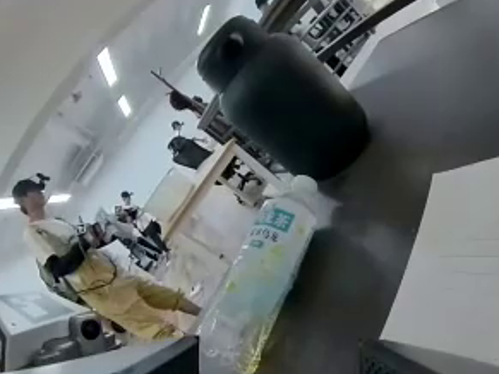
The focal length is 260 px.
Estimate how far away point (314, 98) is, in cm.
28.1
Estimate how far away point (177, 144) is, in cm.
290.5
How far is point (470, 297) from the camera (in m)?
0.132
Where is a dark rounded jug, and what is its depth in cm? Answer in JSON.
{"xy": [283, 102], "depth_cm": 27.6}
